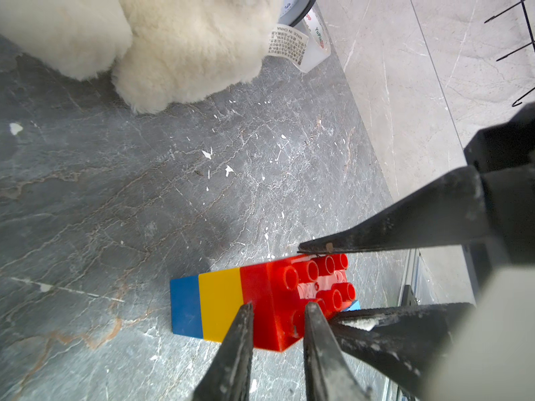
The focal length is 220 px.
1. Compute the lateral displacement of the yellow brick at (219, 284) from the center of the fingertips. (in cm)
3.1 cm left
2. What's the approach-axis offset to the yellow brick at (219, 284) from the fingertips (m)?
0.022 m
